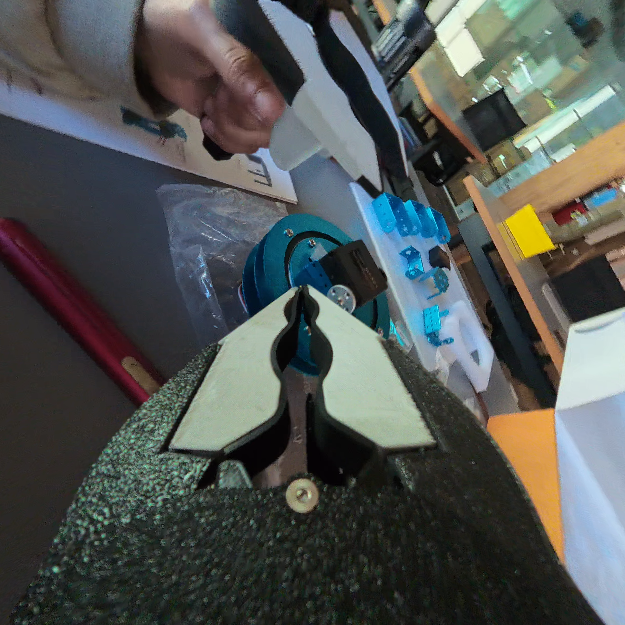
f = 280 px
<question>Could you work out the distance between point column 278, row 311 and the servo located at column 355, row 269? In cm, please. Answer in JSON.</question>
<answer>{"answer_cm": 8.6}</answer>
<question>distance camera the servo located at column 355, row 269
In cm, please. Answer in JSON.</question>
<answer>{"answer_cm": 18.2}</answer>
<question>How far apart, point to point, are point column 231, row 267 and point column 124, row 313? In cm, please. Answer in JSON.</question>
<answer>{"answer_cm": 9.0}</answer>
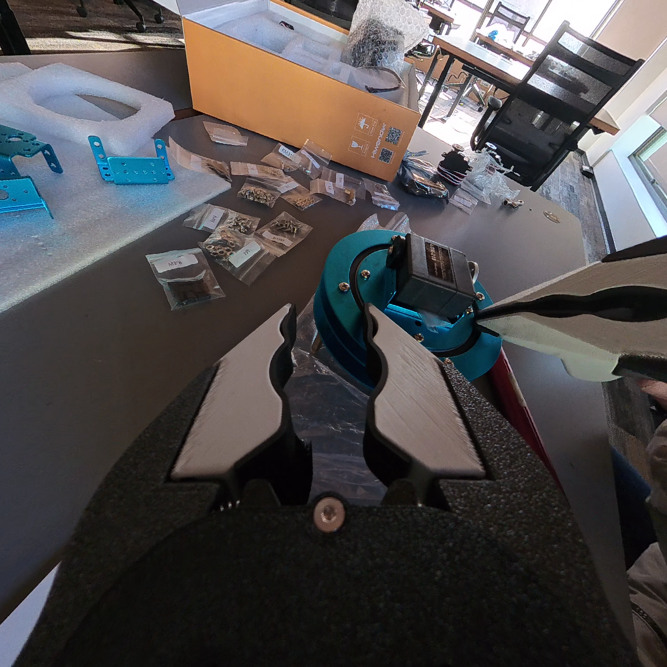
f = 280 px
<question>Could you work out the distance between the foam block located at column 90, row 104 and point column 664, row 71? In cm, please. Answer in JSON.</question>
<answer>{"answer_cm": 658.1}</answer>
<question>distance camera point column 660, row 53
In cm, please. Answer in JSON.</question>
<answer>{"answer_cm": 366.5}</answer>
<question>How far apart, point to point, are point column 659, row 604 and the black servo located at column 433, row 274? In cm, please. Answer in JSON.</question>
<answer>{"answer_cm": 45.9}</answer>
